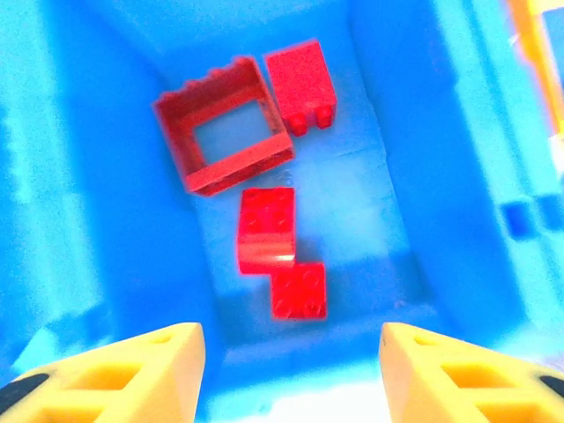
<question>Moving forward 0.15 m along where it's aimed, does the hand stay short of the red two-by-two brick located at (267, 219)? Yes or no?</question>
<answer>no</answer>
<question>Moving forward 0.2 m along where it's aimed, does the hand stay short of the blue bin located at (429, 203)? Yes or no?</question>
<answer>no</answer>
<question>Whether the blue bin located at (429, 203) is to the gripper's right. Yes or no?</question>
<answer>yes</answer>
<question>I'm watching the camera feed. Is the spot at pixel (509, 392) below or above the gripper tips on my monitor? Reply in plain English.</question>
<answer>In the image, the spot at pixel (509, 392) is below the gripper tips.</answer>
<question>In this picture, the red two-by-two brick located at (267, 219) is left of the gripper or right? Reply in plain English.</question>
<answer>In the photo, the red two-by-two brick located at (267, 219) is found to the left of the gripper.</answer>
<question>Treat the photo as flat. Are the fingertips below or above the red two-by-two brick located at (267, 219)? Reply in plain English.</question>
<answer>In the photo, the fingertips are below the red two-by-two brick located at (267, 219).</answer>
